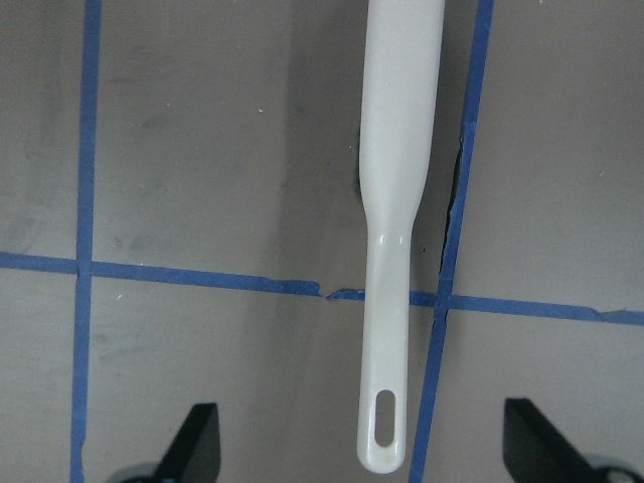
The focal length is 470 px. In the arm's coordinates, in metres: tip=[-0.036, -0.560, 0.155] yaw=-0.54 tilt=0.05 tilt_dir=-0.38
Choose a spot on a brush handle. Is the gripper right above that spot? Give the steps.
Brush handle: at (404, 27)
Going straight down, the gripper lands at: (332, 308)
Offset right in the image ≈ 0.036 m
Offset up in the image ≈ 0.157 m
Image right, in the arm's axes = (cos(yaw), sin(yaw)) = (cos(-0.54), sin(-0.54)) = (0.858, -0.514)
Image up, in the arm's axes = (-sin(yaw), cos(yaw)) = (0.514, 0.858)
Move = offset right × image right + offset up × image up = 0.036 × (0.858, -0.514) + 0.157 × (0.514, 0.858) = (0.112, 0.116) m
New position = tip + move = (-0.036, -0.560) + (0.112, 0.116) = (0.076, -0.444) m
Length of the move = √(0.112² + 0.116²) = 0.161 m
Lined up (within 0.02 m)? 0.161 ≥ 0.02, so no
